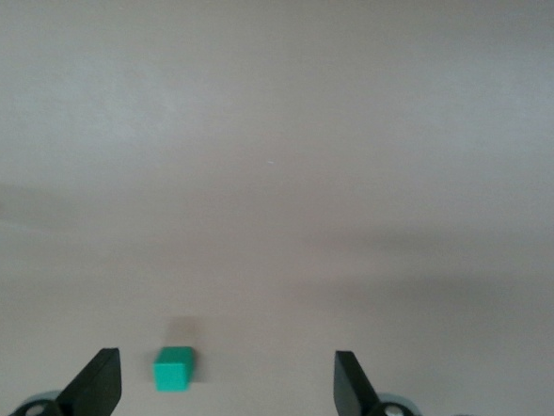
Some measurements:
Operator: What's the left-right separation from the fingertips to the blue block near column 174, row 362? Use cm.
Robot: 10.8 centimeters left.
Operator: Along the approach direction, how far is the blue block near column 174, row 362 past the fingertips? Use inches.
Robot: Estimated 14.3 inches.
